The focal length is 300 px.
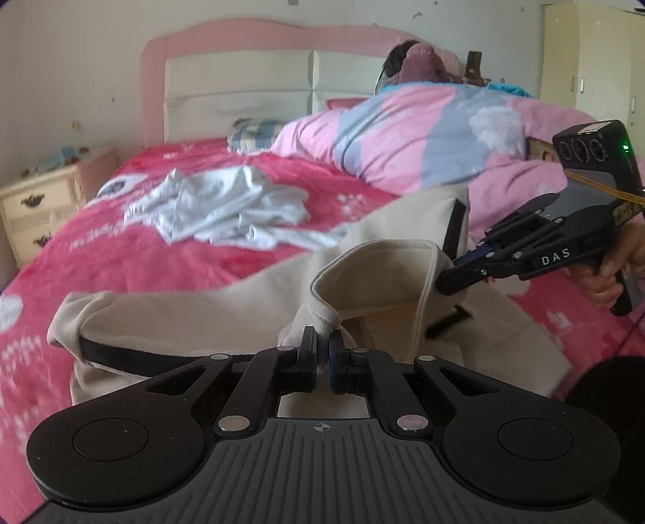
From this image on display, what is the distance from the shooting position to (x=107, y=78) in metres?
0.904

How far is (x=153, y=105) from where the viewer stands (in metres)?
0.974

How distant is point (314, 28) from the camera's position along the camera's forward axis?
3.238ft

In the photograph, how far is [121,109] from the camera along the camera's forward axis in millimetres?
1007

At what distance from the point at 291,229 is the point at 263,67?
3.060 ft

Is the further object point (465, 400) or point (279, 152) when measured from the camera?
point (279, 152)

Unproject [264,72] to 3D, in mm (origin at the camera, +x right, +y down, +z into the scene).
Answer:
(-239, -783, 1026)

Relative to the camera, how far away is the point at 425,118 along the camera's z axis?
0.558 metres

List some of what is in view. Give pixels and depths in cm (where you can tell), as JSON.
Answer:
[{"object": "cream nightstand", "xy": [36, 202]}, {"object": "crumpled white garment", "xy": [226, 210], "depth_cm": 51.7}, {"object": "red bedspread", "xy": [121, 258], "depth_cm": 41.2}, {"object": "pink headboard", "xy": [242, 81], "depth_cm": 102.3}, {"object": "beige jacket", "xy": [226, 306]}]

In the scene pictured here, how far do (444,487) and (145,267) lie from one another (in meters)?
0.464

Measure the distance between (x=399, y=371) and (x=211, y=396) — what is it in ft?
0.185

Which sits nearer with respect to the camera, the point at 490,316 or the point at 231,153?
the point at 490,316

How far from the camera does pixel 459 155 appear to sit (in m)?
0.506

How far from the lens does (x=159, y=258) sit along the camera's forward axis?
42.1 centimetres

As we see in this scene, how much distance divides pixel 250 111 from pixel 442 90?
79.8 cm

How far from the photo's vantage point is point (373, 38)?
3.423 ft

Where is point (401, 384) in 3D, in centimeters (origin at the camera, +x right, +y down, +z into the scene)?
(2.2, 3.3, 7.8)

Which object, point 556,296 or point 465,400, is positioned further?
point 556,296
